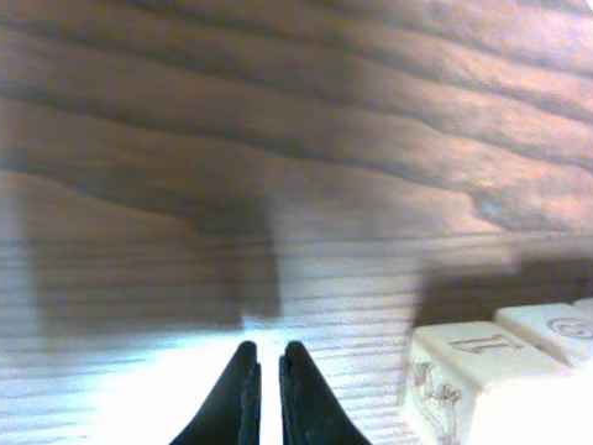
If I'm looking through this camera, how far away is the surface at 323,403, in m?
The camera is 0.067 m from the surface at 323,403.
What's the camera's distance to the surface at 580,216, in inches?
Its depth is about 5.2 in.
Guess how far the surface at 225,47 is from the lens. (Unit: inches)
Approximately 3.5 in.
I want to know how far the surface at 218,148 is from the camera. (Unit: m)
I'd say 0.094 m.
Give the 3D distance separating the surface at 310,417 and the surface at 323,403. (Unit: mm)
Estimated: 4 mm.
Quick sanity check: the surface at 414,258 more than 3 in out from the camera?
yes
